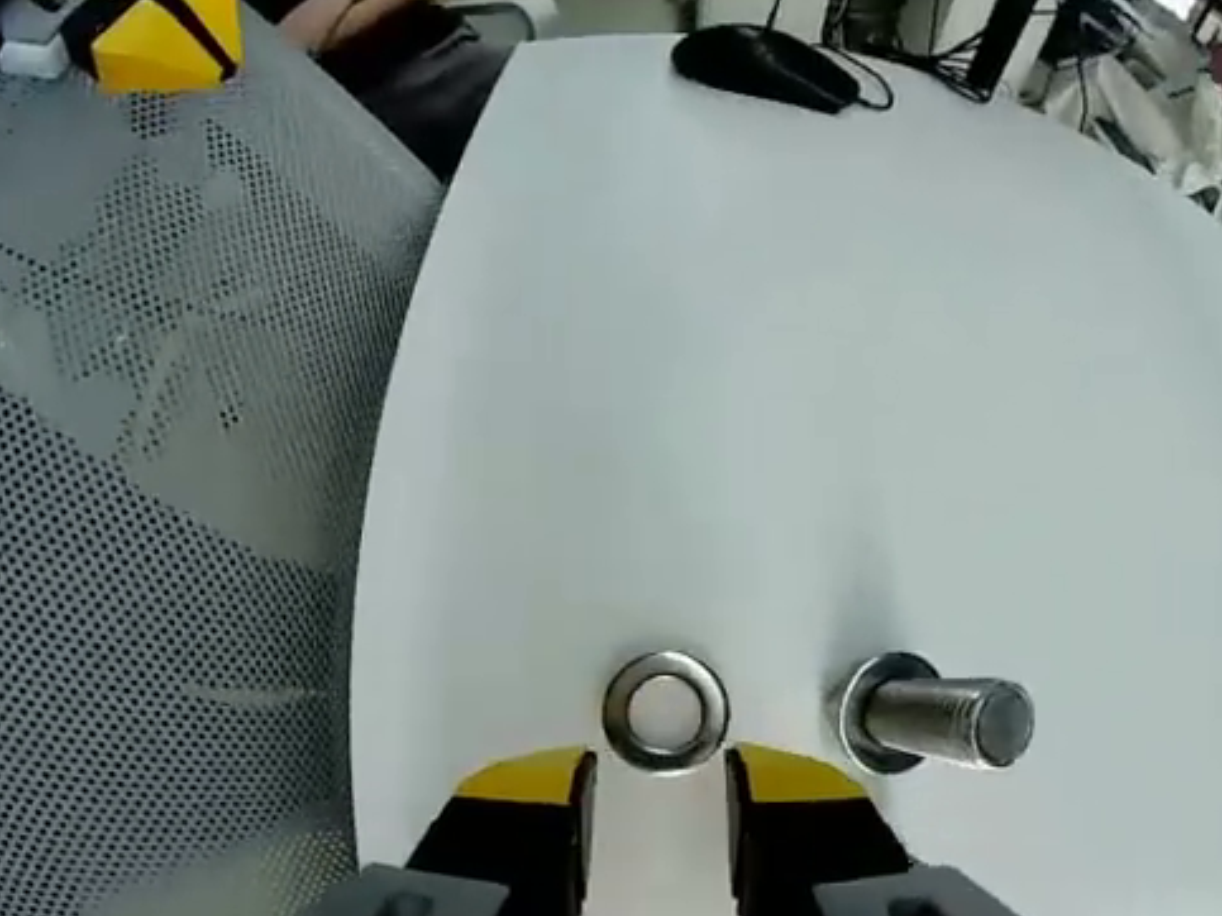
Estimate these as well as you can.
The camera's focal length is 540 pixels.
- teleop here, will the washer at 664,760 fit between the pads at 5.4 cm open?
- Yes.
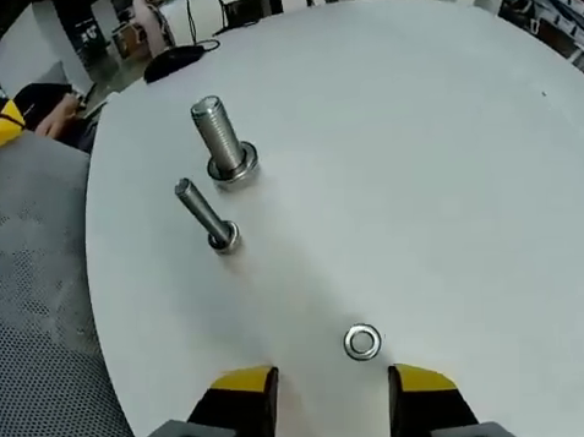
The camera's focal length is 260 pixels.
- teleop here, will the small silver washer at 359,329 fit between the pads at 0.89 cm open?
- No.
